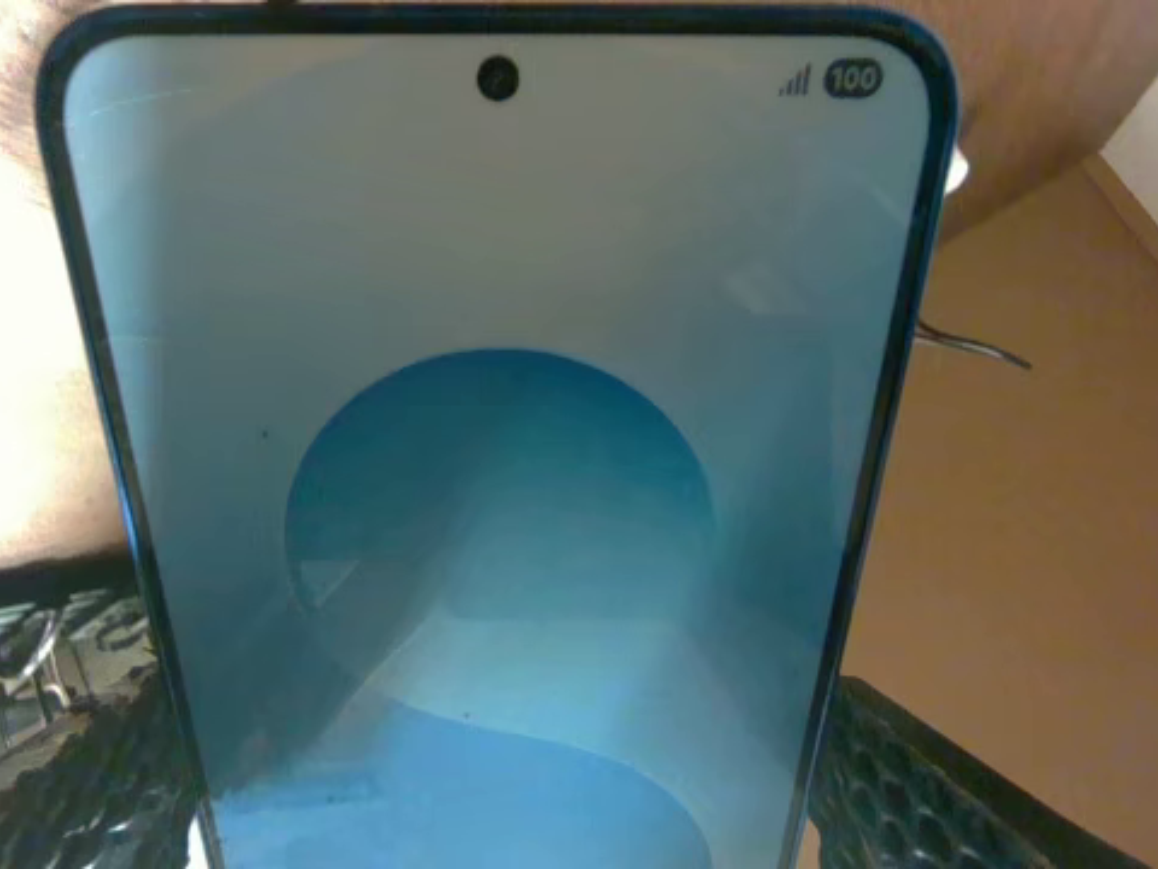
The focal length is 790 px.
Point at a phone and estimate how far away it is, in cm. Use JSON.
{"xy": [500, 249], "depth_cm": 6.7}
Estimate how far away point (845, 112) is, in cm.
6.3
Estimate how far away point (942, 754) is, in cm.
7.4
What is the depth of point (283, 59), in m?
0.061
